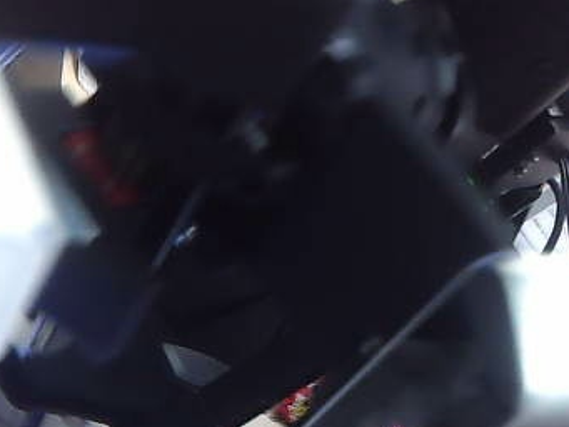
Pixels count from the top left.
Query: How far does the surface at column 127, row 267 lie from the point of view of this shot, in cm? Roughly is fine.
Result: Approximately 15 cm
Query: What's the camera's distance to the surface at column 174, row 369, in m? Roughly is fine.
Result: Approximately 1.10 m
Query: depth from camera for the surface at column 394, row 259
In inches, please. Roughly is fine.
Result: Approximately 5 in
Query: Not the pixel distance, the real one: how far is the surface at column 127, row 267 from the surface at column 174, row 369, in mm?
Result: Approximately 991 mm
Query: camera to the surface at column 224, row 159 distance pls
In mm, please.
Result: Approximately 138 mm
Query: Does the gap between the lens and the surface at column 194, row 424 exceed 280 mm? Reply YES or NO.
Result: YES
